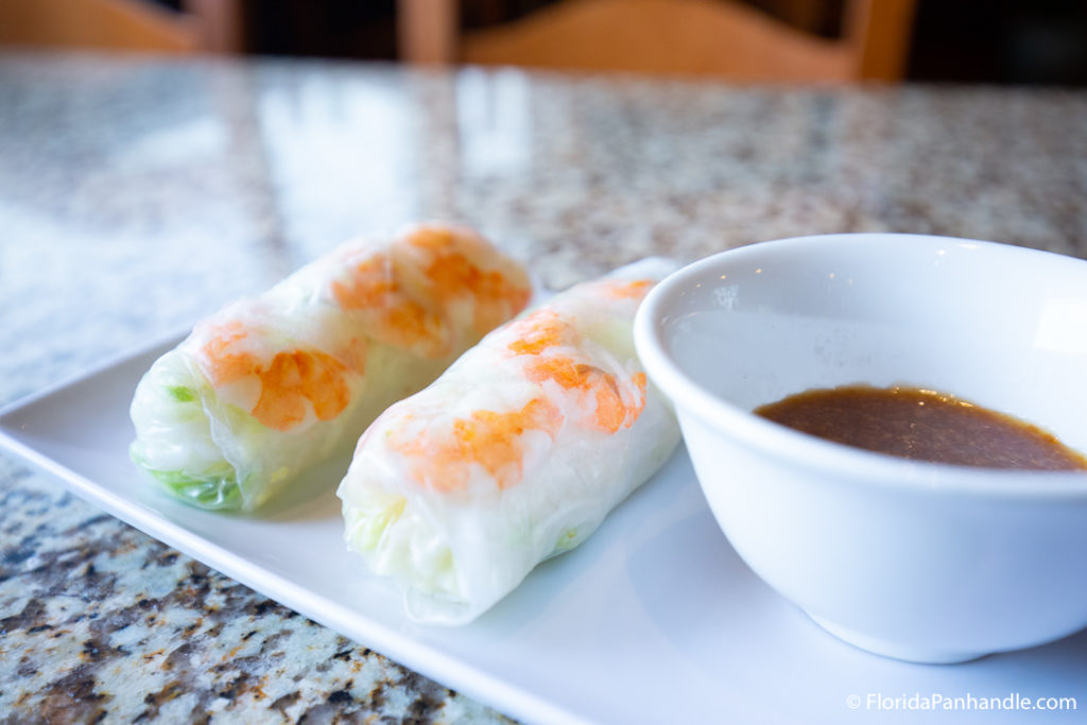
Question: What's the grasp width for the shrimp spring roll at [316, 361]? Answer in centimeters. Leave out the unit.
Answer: 3.8

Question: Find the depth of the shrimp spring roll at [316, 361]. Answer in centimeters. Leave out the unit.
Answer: 30.0

